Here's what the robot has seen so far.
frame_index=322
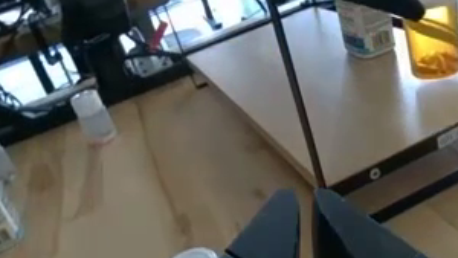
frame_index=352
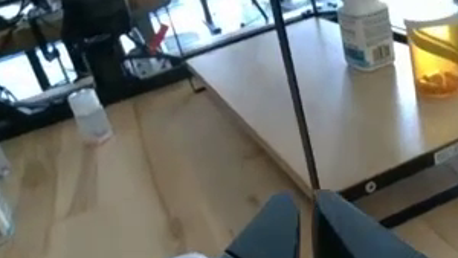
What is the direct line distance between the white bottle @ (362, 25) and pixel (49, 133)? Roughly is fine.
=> Approximately 17 inches
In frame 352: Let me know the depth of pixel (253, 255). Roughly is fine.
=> Approximately 3 inches
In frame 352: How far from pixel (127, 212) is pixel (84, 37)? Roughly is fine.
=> Approximately 13 inches
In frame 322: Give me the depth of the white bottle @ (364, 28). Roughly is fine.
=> Approximately 17 inches
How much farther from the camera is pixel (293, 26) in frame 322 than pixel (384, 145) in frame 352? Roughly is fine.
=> 10 inches
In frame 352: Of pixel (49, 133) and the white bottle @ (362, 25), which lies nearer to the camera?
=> The white bottle @ (362, 25)
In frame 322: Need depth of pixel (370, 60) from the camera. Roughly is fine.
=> Approximately 17 inches
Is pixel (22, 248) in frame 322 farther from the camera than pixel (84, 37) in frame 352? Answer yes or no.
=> No
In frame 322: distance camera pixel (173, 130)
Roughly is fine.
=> Approximately 22 inches
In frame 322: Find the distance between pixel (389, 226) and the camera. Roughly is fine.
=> Approximately 12 inches
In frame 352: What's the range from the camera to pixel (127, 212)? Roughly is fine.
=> Approximately 17 inches
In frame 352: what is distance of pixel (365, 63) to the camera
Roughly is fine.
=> Approximately 18 inches
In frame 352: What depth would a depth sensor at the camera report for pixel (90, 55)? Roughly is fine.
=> Approximately 28 inches
